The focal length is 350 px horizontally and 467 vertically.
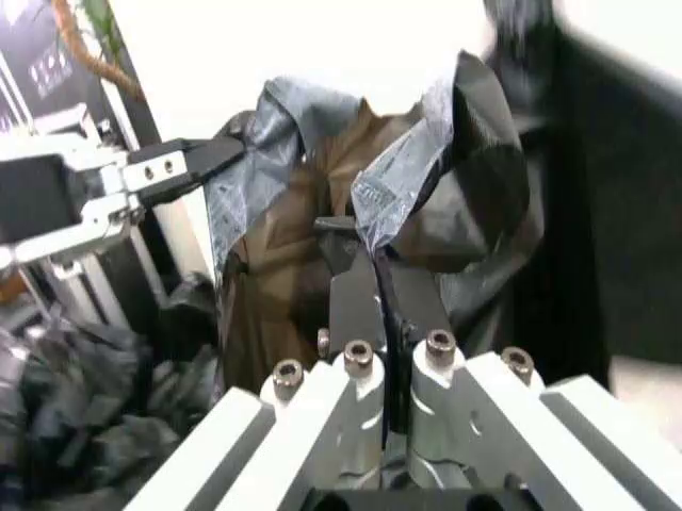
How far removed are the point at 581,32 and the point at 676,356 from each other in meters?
0.322

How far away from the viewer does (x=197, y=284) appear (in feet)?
3.537

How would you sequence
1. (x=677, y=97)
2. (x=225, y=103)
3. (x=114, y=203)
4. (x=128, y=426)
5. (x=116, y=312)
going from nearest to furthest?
(x=114, y=203) → (x=677, y=97) → (x=225, y=103) → (x=128, y=426) → (x=116, y=312)

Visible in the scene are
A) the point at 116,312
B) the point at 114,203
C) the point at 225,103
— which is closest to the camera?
the point at 114,203

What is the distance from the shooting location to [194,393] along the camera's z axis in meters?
0.969

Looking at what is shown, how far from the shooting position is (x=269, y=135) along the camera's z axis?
20.0cm

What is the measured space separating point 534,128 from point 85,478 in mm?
1008

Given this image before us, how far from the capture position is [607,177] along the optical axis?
0.394 m

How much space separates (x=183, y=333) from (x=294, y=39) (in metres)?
0.768

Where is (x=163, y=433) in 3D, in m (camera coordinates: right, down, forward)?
(-0.443, 0.332, 0.876)

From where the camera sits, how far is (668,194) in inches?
14.66

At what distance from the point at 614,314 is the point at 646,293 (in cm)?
3.8

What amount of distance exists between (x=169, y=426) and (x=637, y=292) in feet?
3.271

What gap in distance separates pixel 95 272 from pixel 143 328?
0.712ft

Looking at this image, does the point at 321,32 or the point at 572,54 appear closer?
the point at 572,54

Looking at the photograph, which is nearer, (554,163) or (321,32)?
(554,163)

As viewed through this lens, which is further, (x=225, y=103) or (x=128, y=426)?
(x=128, y=426)

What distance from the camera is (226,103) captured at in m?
0.672

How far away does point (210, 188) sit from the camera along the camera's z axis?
0.194 m

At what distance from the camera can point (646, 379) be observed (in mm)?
455

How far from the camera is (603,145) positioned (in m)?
0.386

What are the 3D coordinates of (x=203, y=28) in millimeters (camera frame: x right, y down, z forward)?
(-250, -324, 638)

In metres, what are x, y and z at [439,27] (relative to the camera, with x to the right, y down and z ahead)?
(0.134, -0.229, 0.450)
